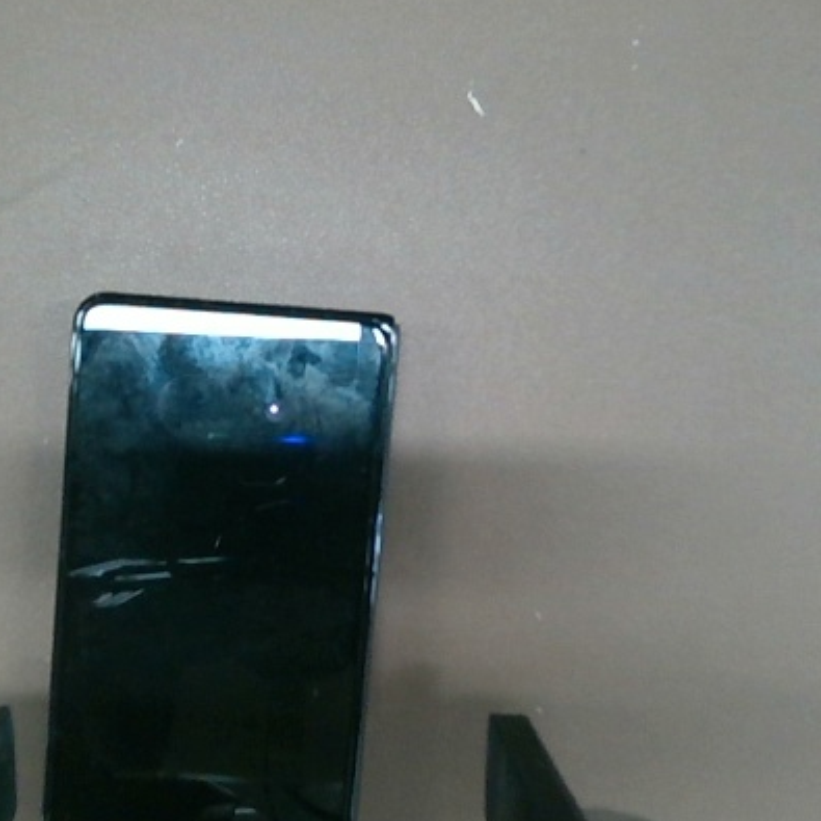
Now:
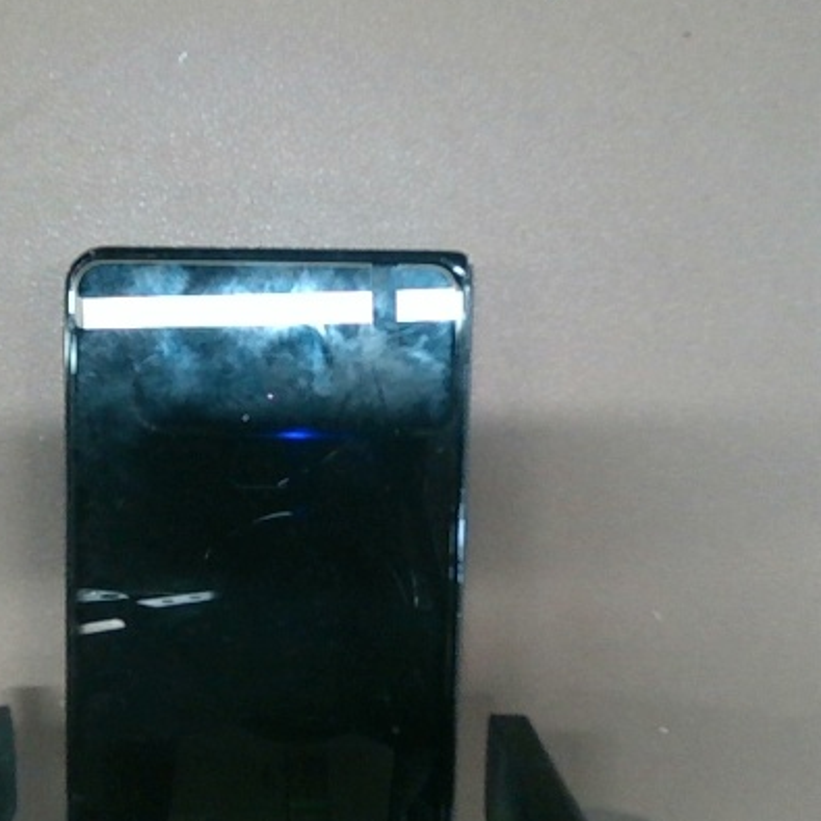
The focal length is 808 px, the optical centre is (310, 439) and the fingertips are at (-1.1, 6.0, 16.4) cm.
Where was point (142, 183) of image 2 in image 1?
[140, 241]
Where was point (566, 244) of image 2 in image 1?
[479, 311]
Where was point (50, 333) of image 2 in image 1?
[58, 356]
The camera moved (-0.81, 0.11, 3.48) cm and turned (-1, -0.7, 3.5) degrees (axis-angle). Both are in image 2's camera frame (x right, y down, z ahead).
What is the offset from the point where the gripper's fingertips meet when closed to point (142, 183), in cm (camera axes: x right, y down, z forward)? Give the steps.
Same point in image 1: (140, 241)
Lens distortion: small
Corrected for the turn = (140, 241) rotated by (1, 0.7, -3.5) degrees = (137, 237)
Shift in y = 237 − 183 = 54 px
Pixels from centre = 237 − 439 = -202 px
Depth = (focal length × move down − pixels from centre × move ahead) ÷ shift = (808 × 0.11 − (-202) × 3.48) ÷ 54 = (88.88 − (-702.96)) ÷ 54 = 791.84 ÷ 54 = 14.7 cm
Right of the camera = (x − centre x) × depth ÷ focal length = (142 − 310) × 14.7 ÷ 808 = -3.1 cm
Down from the camera = (y − centre y) × depth ÷ focal length = (183 − 439) × 14.7 ÷ 808 = -4.7 cm
Offset = (right, down, depth) − fingertips = (-3.1, -4.7, 14.7) − (-1.1, 6.0, 16.4) = (-2.0, -10.7, -1.7) cm
Between the fingers? no
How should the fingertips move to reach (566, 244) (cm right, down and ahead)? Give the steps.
Same point in image 1: (479, 311)
Lens distortion: small
Corrected for the turn = (479, 311) rotated by (1, 0.7, -3.5) degrees = (481, 286)
Shift in x = 481 − 566 = -85 px
Pixels from centre = 481 − 310 = 171 px
Depth = (focal length × move right − pixels from centre × move ahead) ÷ shift = (808 × (-0.81) − 171 × 3.48) ÷ (-85) = (-654.48 − 595.08) ÷ (-85) = -1249.56 ÷ (-85) = 14.7 cm
Right of the camera = (x − centre x) × depth ÷ focal length = (566 − 310) × 14.7 ÷ 808 = 4.7 cm
Down from the camera = (y − centre y) × depth ÷ focal length = (244 − 439) × 14.7 ÷ 808 = -3.5 cm
Offset = (right, down, depth) − fingertips = (4.7, -3.5, 14.7) − (-1.1, 6.0, 16.4) = (5.8, -9.5, -1.7) cm
Between the fingers? no
